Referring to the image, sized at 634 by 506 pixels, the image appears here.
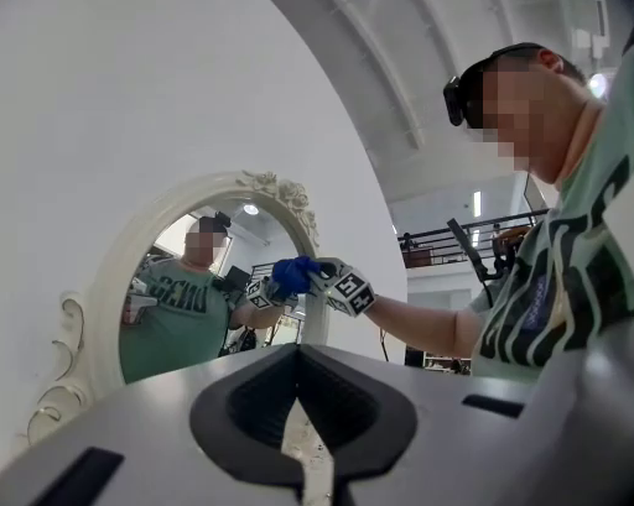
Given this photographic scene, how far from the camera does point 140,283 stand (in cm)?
20.9

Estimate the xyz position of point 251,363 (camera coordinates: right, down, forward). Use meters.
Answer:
(-0.030, 0.053, 0.078)

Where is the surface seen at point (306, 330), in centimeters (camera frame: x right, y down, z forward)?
(-2.8, 22.7, 51.9)

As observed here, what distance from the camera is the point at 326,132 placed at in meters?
0.806

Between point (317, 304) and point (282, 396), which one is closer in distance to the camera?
point (282, 396)

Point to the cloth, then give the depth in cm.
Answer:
[292, 275], 46.9 cm

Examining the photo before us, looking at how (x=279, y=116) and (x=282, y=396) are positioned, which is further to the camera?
(x=279, y=116)

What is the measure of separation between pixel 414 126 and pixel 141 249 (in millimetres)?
5485

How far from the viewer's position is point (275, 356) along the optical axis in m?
0.089

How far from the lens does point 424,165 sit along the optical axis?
14.729 feet

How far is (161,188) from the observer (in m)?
0.244

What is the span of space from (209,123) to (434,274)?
468.4 centimetres

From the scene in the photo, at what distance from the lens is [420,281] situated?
13.380 feet

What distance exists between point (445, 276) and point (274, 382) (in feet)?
15.615

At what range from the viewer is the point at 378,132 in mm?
4190

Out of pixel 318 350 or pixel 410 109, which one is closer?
pixel 318 350

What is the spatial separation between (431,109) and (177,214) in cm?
545.9

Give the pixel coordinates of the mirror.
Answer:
(190, 306)

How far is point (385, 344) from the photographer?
1.015 meters
